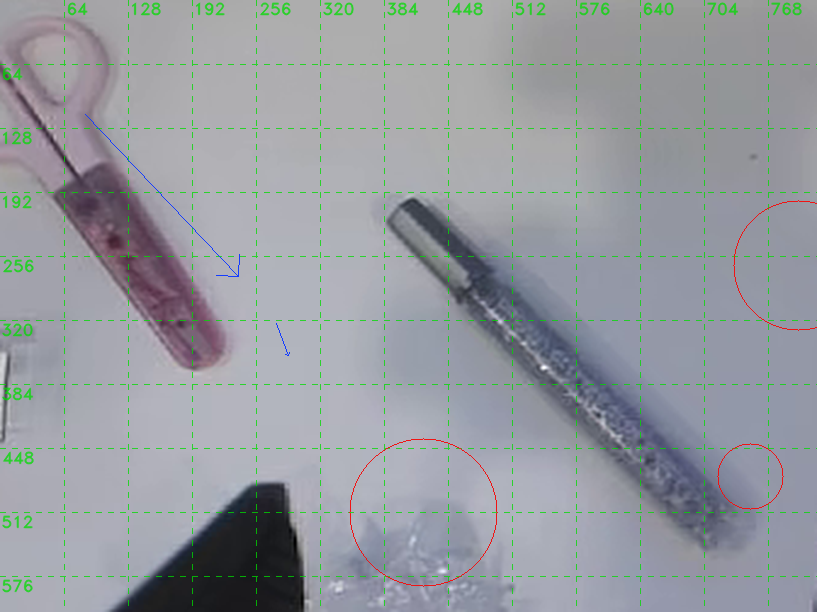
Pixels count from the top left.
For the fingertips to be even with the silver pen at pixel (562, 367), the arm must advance 183 mm.
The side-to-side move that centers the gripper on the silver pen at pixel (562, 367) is 5 mm right.
